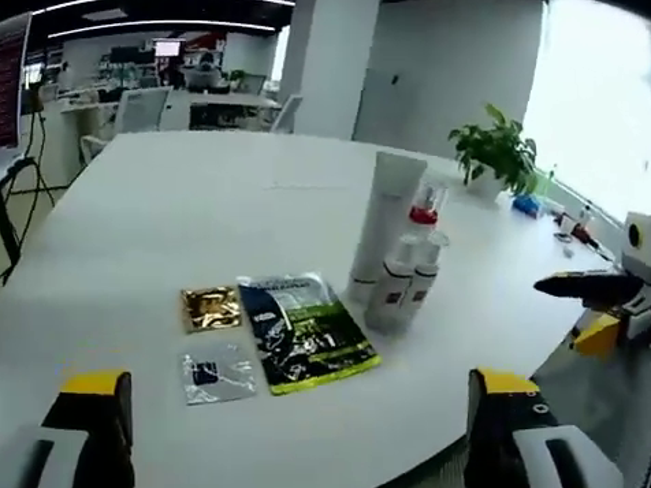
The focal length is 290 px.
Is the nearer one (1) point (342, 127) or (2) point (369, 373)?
(2) point (369, 373)

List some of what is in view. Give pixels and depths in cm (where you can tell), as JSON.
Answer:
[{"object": "tall white tube", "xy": [389, 209], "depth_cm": 30.0}, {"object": "table", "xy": [200, 202], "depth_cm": 50.0}, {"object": "window", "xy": [617, 93]}]

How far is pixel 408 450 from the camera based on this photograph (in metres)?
0.202

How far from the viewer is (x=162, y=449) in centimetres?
15.7

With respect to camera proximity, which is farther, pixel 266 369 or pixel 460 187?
pixel 460 187

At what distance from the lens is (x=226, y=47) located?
4.505 m

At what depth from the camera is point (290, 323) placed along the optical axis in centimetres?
30.4

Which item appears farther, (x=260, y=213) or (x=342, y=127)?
(x=342, y=127)

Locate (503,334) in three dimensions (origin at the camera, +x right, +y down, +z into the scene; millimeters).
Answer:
(269, 133, 357)

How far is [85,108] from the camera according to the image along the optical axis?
1556 mm

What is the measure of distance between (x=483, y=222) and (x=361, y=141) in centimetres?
328.0

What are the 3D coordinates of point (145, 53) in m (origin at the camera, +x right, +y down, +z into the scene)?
(-3.012, -3.309, 3.448)

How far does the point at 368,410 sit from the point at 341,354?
2.68 inches

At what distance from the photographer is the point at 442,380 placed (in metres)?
0.277

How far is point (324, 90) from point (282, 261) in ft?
9.411

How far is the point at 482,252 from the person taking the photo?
0.580 metres

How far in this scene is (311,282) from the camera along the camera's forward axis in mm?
370

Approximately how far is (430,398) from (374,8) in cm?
344.8
